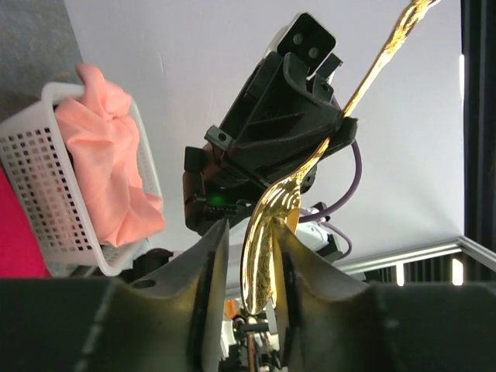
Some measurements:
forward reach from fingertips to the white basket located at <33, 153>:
0.19 m
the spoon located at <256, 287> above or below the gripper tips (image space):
below
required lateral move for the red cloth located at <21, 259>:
left
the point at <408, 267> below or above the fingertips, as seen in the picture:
below
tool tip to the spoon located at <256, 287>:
0.03 m
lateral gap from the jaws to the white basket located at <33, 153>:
left: 0.27 m
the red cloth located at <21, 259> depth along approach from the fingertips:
0.08 m
